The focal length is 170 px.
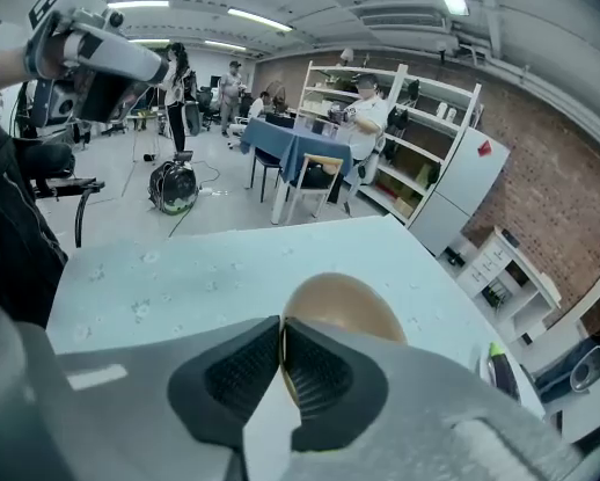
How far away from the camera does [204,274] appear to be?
20.8 centimetres

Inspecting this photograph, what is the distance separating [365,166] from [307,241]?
1.92 m

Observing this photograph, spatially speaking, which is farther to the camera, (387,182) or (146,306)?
(387,182)

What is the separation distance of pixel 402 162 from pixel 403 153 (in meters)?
0.14

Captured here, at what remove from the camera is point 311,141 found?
1.13 meters

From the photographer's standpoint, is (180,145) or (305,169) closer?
(305,169)

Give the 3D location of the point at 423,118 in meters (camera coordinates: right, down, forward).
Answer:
(1.579, -1.478, 1.685)

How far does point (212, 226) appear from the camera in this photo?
1342 millimetres

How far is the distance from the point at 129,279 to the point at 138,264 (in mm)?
26

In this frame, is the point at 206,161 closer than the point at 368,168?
No

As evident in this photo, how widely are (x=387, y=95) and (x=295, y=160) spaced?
2.45 metres

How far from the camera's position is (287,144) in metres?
1.10

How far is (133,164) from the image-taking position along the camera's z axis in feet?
5.50

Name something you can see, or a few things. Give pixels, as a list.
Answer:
- bowl [343, 298]

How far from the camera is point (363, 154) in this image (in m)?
1.67

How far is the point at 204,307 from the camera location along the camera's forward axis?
177 millimetres

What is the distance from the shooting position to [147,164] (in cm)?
176.0

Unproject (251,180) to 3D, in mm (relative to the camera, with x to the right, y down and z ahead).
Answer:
(-554, -703, 1916)
